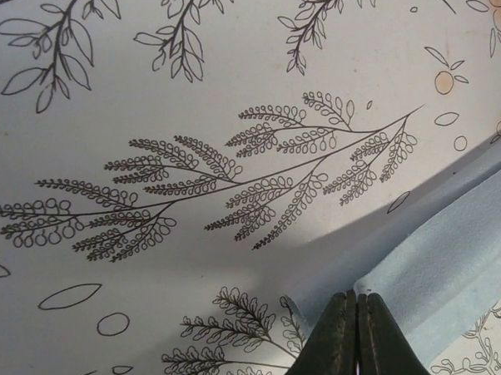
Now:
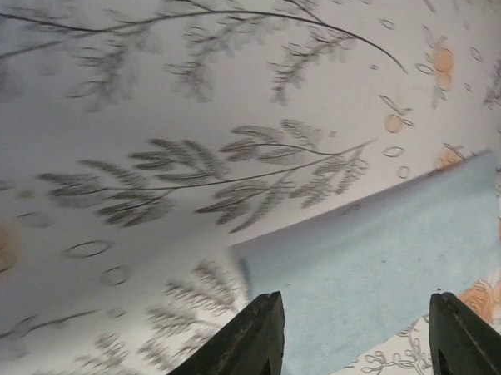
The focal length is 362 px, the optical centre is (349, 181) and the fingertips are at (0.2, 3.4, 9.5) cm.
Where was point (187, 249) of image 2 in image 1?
[201, 277]
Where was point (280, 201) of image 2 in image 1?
[313, 200]
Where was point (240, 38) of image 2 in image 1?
out of view
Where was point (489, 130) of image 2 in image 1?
out of view
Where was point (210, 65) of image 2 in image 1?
[195, 28]
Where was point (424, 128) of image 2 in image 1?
[482, 84]
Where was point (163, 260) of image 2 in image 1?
[172, 295]
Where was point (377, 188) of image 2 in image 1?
[430, 167]
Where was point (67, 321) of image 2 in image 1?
out of view
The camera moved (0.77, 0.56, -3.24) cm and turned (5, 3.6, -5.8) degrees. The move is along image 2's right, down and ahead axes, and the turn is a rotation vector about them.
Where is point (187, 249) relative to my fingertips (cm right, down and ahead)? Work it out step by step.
In image 1: (201, 277)
Lens distortion: small
Without the rotation = (201, 277) rotated by (-5, -3.6, 5.8) degrees = (158, 297)
Parallax in y = 297 - 249 = 48 px
Pixels from centre = 297 - 181 = 116 px
Depth = (focal length × move down - pixels from centre × move ahead) / parallax = (362 × 0.56 - 116 × (-3.24)) / 48 = (202.72 - (-375.84)) / 48 = 578.56 / 48 = 12.1 cm
Right of the camera = (x - centre x) × depth / focal length = (187 - 349) × 12.1 / 362 = -5.4 cm
Down from the camera = (y - centre y) × depth / focal length = (249 - 181) × 12.1 / 362 = 2.3 cm
Offset = (right, down, depth) - fingertips = (-5.4, 2.3, 12.1) - (0.2, 3.4, 9.5) = (-5.6, -1.1, 2.6) cm
Would the fingertips close on that exact spot? no
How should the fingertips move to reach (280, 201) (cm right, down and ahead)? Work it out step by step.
In image 1: (313, 200)
Lens distortion: small
Without the rotation = (313, 200) rotated by (-5, -3.6, 5.8) degrees = (286, 227)
Parallax in y = 227 - 201 = 26 px
Pixels from centre = 227 - 181 = 46 px
Depth = (focal length × move down - pixels from centre × move ahead) / parallax = (362 × 0.56 - 46 × (-3.24)) / 26 = (202.72 - (-149.04)) / 26 = 351.76 / 26 = 13.5 cm
Right of the camera = (x - centre x) × depth / focal length = (280 - 349) × 13.5 / 362 = -2.6 cm
Down from the camera = (y - centre y) × depth / focal length = (201 - 181) × 13.5 / 362 = 0.7 cm
Offset = (right, down, depth) - fingertips = (-2.6, 0.7, 13.5) - (0.2, 3.4, 9.5) = (-2.8, -2.7, 4.0) cm
Would the fingertips close on that exact spot? no
